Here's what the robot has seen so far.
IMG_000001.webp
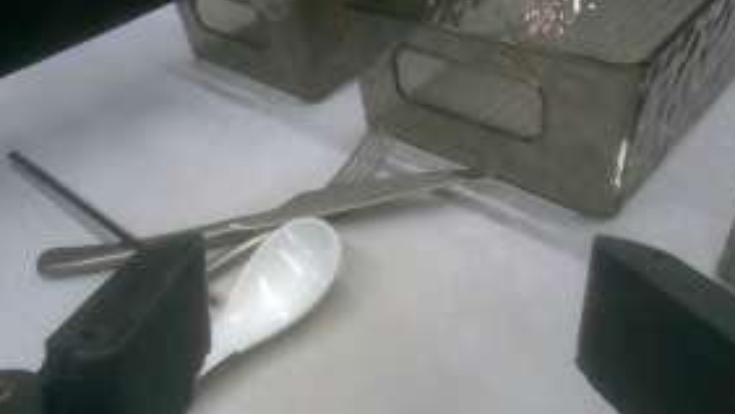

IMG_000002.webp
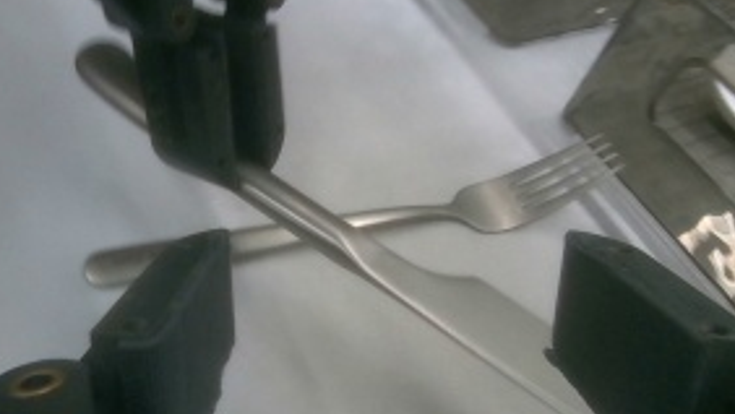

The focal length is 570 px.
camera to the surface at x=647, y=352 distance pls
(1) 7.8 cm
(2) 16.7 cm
(1) 7.8 cm
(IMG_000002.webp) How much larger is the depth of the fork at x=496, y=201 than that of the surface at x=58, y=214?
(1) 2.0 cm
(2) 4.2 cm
(2) 4.2 cm
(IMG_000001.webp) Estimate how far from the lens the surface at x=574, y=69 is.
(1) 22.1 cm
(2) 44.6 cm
(1) 22.1 cm
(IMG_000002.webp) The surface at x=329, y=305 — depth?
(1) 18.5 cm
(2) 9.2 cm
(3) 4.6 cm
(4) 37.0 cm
(1) 18.5 cm
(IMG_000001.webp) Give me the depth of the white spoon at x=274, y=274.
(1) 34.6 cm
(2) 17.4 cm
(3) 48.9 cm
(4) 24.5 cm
(4) 24.5 cm
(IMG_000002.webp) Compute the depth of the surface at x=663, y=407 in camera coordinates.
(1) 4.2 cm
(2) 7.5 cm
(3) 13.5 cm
(2) 7.5 cm
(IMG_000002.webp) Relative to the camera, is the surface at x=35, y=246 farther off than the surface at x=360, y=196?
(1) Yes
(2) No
(2) No
